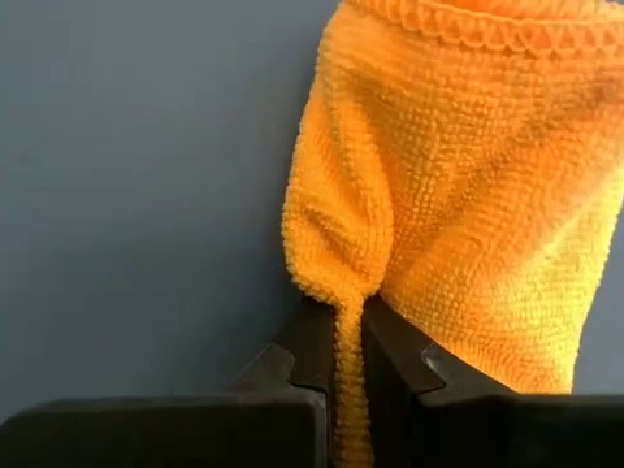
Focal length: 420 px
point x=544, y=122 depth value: 9.6 centimeters
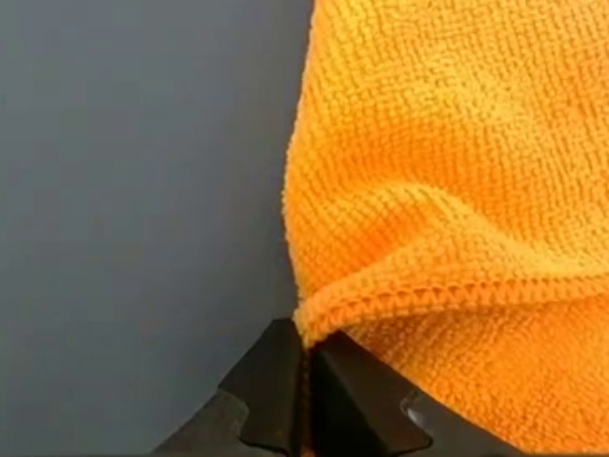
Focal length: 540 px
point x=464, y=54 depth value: 12.1 centimeters
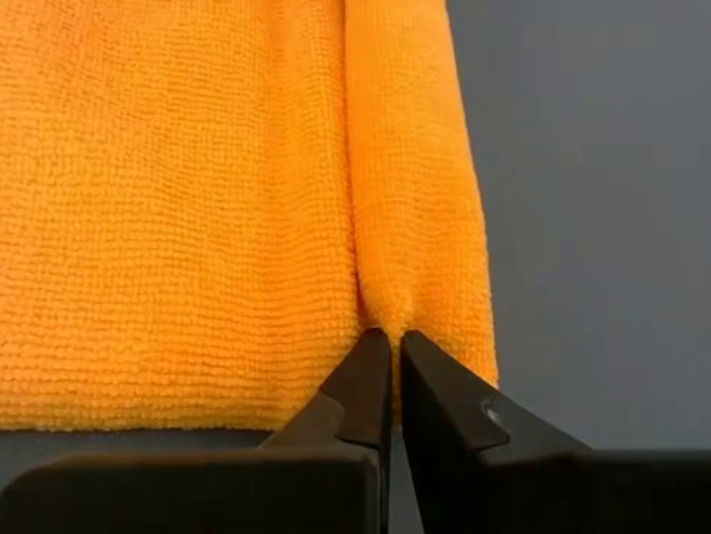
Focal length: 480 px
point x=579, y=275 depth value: 15.6 centimeters
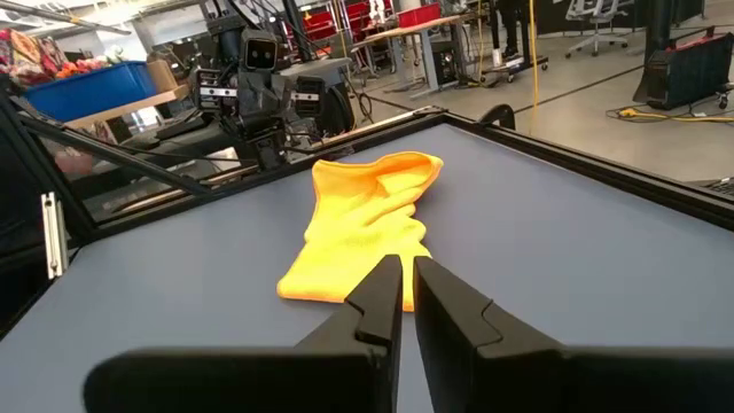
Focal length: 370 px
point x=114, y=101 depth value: 174.0 centimeters
